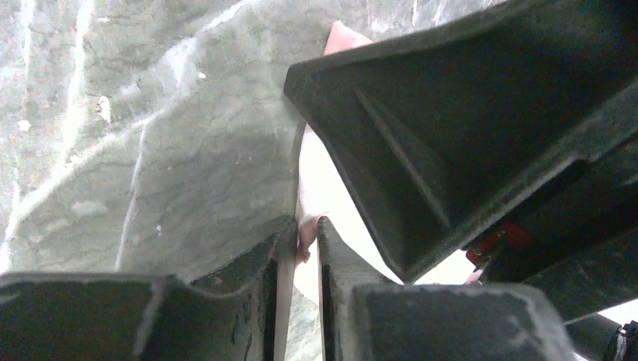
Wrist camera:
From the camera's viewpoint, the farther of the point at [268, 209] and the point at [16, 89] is the point at [268, 209].
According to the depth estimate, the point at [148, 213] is 11.6 cm from the camera.
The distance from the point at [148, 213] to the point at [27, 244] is 3.4 cm.
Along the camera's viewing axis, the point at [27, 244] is 9.8 cm out.
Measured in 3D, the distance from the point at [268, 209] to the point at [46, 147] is 8.0 cm.
